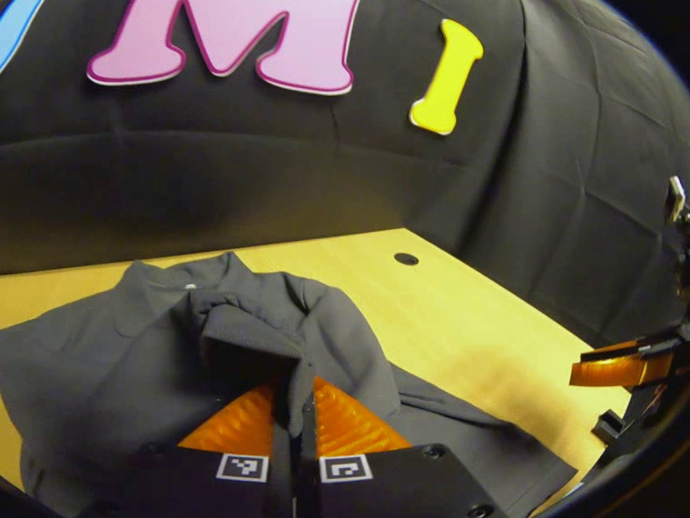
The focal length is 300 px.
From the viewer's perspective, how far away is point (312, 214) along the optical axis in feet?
1.716

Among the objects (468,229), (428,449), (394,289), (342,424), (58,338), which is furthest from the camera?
(468,229)

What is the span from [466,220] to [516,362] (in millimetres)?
522

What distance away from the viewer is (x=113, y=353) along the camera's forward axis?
0.767ft

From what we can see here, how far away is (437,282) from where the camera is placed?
1.695ft

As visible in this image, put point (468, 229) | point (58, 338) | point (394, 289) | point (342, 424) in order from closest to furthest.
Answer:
point (342, 424)
point (58, 338)
point (394, 289)
point (468, 229)

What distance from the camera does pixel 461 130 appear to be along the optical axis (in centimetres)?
56.0

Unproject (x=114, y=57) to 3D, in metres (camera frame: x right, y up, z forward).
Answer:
(-0.236, 0.252, 0.162)

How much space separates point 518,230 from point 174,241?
0.813 m

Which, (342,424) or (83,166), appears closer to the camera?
(342,424)

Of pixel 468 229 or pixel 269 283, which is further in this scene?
pixel 468 229

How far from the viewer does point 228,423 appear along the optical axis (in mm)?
87

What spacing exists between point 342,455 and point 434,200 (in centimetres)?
69.1

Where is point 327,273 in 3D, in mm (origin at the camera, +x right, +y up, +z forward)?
(-29, -27, 484)

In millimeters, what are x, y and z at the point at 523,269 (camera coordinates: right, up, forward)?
(512, -38, 715)

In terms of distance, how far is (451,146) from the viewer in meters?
0.580

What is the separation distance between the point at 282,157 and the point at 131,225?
25.9cm

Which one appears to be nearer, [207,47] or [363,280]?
[207,47]

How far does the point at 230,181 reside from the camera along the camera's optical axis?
0.381 metres

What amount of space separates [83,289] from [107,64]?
1.218 ft

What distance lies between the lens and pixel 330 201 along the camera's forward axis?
518 mm

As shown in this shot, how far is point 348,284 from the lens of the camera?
0.465m

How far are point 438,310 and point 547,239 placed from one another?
0.483m
